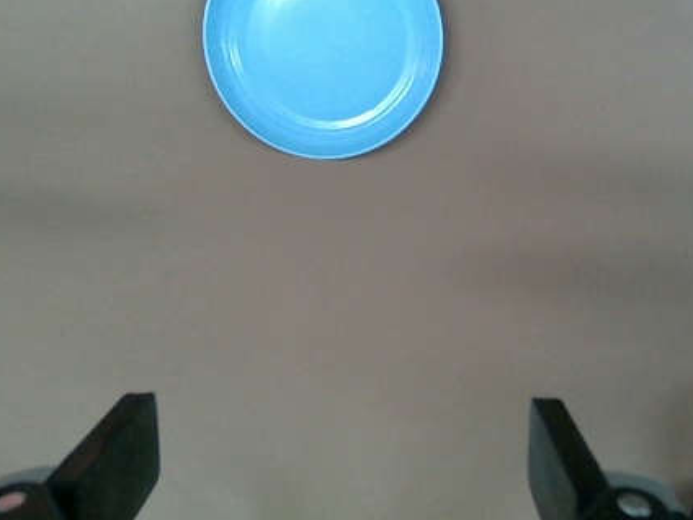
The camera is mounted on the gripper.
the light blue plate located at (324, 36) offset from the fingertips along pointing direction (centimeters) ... 39.5
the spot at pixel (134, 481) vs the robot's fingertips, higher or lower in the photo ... lower
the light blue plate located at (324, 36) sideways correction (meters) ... left by 0.043
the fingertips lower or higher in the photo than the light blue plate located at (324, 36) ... lower
